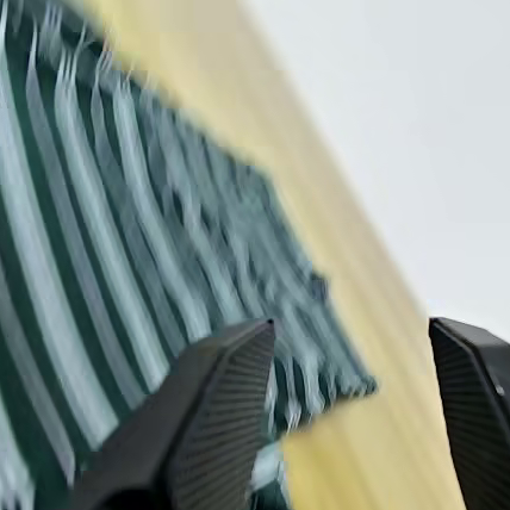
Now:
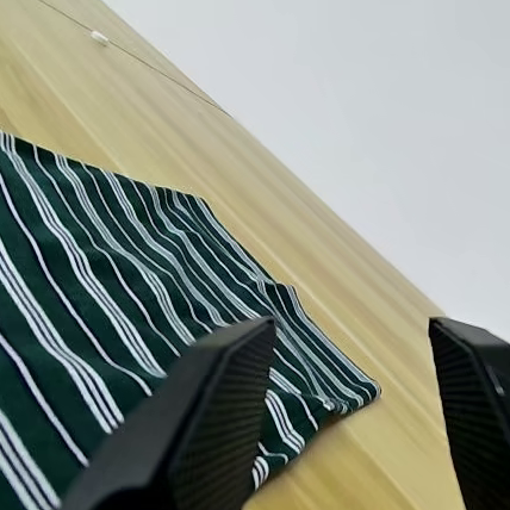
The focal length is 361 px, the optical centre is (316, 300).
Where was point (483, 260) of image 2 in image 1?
[481, 297]
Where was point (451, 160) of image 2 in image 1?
[480, 198]
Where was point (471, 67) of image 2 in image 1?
out of view
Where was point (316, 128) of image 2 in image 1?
[366, 130]
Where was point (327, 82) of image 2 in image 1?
[388, 91]
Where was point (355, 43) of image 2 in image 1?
[426, 63]
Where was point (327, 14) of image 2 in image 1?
[407, 29]
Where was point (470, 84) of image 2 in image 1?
out of view
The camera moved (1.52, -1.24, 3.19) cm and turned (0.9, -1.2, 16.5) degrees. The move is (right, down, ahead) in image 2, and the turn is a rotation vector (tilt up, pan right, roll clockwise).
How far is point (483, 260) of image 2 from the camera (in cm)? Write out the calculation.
In image 1: (481, 297)
Lens distortion: small
Without the rotation = (481, 297) rotated by (-0.9, 1.2, -16.5) degrees = (483, 254)
Shift in y = 254 − 260 = -6 px, too small to triangulate
Depth ≈ 58.5 cm
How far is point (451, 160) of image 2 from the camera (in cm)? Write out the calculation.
In image 1: (480, 198)
Lens distortion: small
Without the rotation = (480, 198) rotated by (-0.9, 1.2, -16.5) degrees = (453, 160)
Shift in x = 453 − 451 = 2 px, too small to triangulate
Depth ≈ 58.9 cm
